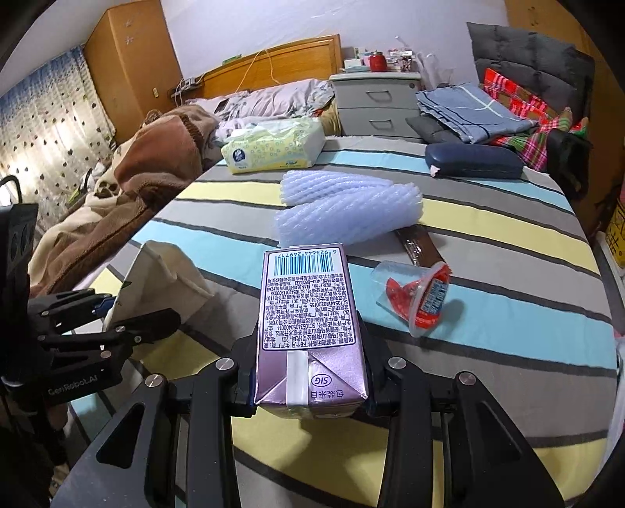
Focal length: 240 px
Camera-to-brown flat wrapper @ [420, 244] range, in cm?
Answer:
16.8
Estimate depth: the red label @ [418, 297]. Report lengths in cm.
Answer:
10.6
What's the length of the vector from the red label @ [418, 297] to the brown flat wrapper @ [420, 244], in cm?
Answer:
7.5
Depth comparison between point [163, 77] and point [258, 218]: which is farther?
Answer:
point [163, 77]
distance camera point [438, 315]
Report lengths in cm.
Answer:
12.3
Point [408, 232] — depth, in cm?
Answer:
17.7
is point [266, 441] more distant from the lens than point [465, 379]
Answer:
yes
